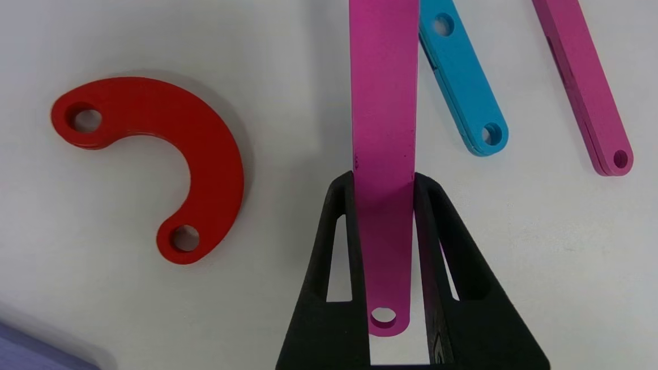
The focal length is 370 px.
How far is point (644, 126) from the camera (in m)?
0.19
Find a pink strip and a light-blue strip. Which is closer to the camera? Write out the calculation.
Pink strip: pixel (383, 102), depth ≈ 10.7 cm
Light-blue strip: pixel (461, 84), depth ≈ 15.2 cm
Compare the depths: 10.7 < 15.2
Closer: pink strip
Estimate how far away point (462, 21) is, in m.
0.16
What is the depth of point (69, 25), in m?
0.12
